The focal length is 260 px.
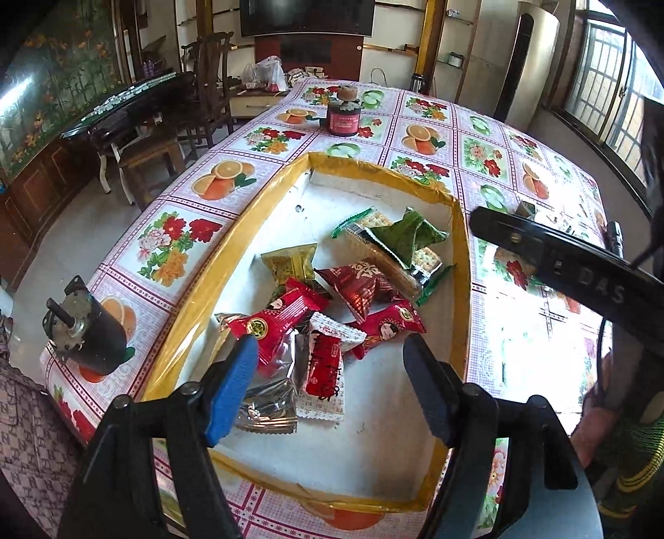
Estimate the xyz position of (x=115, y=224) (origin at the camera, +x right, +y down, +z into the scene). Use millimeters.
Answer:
(-1417, -323, 1226)

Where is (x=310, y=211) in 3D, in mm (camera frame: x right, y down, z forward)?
(-20, -67, 269)

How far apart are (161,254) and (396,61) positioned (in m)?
2.42

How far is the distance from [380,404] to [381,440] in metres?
0.03

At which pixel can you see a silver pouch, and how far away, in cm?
[270,406], 13.4 cm

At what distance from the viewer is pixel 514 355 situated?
0.607ft

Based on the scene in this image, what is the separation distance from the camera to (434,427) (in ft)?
0.23

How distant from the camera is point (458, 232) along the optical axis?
23.0cm

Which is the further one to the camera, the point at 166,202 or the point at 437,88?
the point at 437,88

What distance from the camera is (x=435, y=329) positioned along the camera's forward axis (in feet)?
0.64

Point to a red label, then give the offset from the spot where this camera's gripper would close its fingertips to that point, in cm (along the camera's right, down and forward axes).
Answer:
(342, 120), offset (2.1, -28.8, 23.6)

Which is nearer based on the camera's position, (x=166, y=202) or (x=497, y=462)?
(x=497, y=462)

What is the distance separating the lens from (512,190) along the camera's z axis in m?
0.35

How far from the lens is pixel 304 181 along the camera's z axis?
276 millimetres

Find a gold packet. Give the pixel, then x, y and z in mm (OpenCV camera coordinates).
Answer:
(291, 263), at (-30, -8, 200)

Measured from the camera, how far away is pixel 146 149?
981 millimetres

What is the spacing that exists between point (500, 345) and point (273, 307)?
0.659ft

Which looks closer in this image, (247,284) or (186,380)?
(186,380)

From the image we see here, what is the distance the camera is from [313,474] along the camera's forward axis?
0.13m

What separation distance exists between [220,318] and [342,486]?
0.15 m
